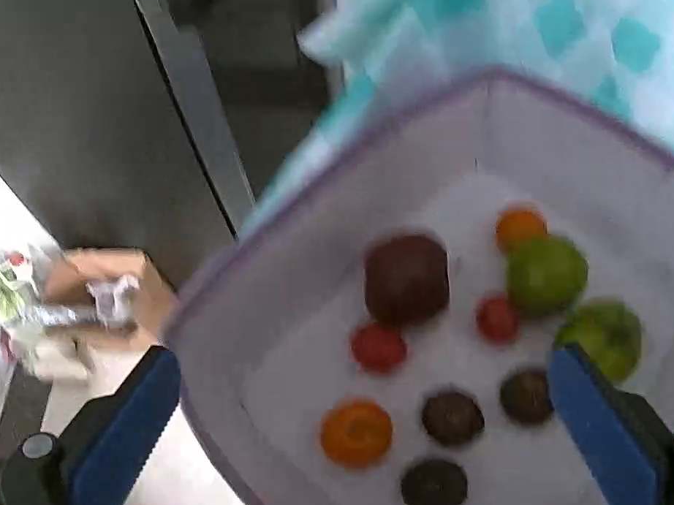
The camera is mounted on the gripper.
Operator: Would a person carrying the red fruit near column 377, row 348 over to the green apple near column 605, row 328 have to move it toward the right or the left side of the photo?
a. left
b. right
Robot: b
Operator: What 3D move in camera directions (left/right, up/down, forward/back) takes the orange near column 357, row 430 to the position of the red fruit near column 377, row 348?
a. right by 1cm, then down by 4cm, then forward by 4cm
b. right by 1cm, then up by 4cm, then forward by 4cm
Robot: b
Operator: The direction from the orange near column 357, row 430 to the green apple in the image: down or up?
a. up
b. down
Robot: a
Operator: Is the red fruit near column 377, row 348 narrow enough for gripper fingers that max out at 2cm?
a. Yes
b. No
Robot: b
